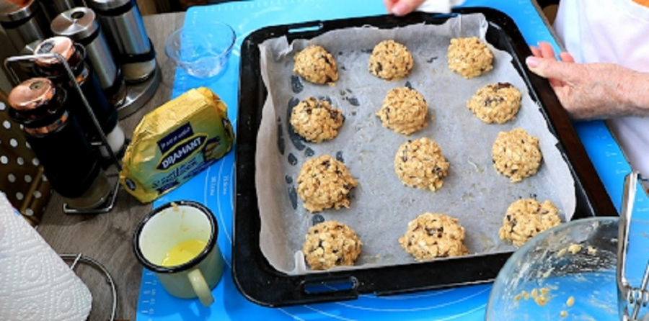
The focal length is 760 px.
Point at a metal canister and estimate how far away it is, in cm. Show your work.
Location: (58, 142)
Opposite edges: (24, 82), (96, 206)
Apparent span = √((96 − 24)² + (206 − 82)²) = 143 px
True span ≈ 14.2 cm
Depth = focal length × true span / apparent span = 760 × 14.2 / 143 = 75.5 cm
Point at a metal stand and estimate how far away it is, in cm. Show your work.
Location: (96, 126)
Opposite edges: (39, 54), (114, 205)
Apparent span = √((114 − 39)² + (205 − 54)²) = 169 px
True span ≈ 19.2 cm
Depth = focal length × true span / apparent span = 760 × 19.2 / 169 = 86.3 cm
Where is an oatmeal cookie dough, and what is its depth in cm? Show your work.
Location: (434, 237)
Opposite edges: (399, 237), (464, 237)
Apparent span = 464 − 399 = 65 px
True span ≈ 6.9 cm
Depth = focal length × true span / apparent span = 760 × 6.9 / 65 = 80.7 cm
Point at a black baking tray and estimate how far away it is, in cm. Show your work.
Location: (399, 275)
Opposite edges: (235, 226), (567, 119)
Apparent span = √((567 − 235)² + (226 − 119)²) = 349 px
True span ≈ 36.3 cm
Depth = focal length × true span / apparent span = 760 × 36.3 / 349 = 79.0 cm
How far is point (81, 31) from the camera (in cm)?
83.5
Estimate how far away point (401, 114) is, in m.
0.922
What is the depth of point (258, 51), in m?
0.983
